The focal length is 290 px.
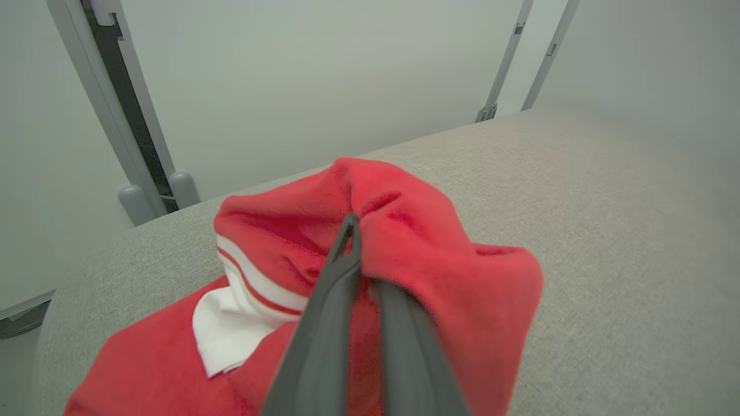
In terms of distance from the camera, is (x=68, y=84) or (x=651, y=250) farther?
(x=68, y=84)

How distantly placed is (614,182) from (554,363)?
0.33 metres

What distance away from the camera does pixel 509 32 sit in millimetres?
890

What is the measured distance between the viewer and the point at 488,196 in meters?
0.34

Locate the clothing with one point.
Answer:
(440, 255)

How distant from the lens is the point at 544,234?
0.29 m

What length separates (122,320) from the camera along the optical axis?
0.695ft

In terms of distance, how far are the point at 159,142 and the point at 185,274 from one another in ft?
1.09

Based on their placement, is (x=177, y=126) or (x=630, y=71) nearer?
(x=177, y=126)

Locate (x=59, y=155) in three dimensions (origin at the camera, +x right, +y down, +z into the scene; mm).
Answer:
(-443, -72, 384)

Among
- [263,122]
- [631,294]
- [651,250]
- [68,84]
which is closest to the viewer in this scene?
[631,294]

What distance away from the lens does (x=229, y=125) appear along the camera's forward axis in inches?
20.36

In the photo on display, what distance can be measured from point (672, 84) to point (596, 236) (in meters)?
0.74

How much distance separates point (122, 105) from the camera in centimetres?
40.4

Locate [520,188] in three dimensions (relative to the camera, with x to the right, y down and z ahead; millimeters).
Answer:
(197, -22, 360)

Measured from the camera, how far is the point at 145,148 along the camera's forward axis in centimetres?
45.8

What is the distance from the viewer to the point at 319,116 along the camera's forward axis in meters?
0.63

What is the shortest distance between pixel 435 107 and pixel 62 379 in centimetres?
91.8
